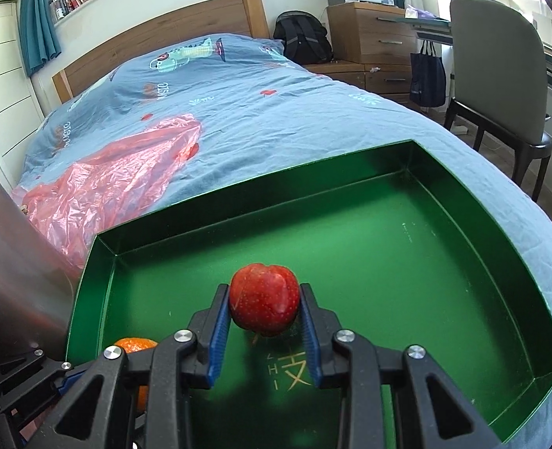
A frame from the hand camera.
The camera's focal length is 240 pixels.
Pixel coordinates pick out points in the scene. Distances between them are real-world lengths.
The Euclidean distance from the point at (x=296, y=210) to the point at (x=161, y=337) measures 138 millimeters.
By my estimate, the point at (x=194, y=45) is 904 millimeters from the camera.
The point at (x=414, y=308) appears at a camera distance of 118 millimeters.
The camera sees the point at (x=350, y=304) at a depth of 130 millimeters.
